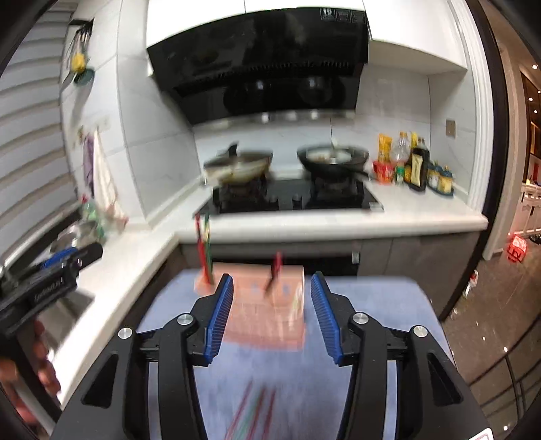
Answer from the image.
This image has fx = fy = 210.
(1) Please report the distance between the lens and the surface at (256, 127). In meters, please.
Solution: 1.086 m
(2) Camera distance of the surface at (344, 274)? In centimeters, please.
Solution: 77.7 cm
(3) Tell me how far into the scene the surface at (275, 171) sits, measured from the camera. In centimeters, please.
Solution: 119.2 cm
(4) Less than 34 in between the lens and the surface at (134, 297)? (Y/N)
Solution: Y
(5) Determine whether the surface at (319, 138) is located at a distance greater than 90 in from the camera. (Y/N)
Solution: N
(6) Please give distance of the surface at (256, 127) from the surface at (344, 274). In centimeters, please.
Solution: 89.4 cm
